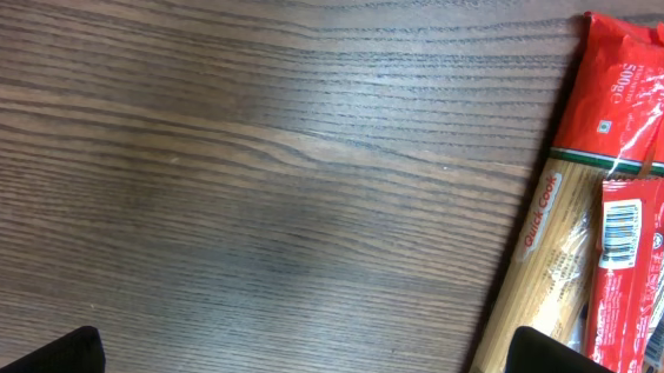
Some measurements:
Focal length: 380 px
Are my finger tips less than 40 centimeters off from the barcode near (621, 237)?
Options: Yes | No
Yes
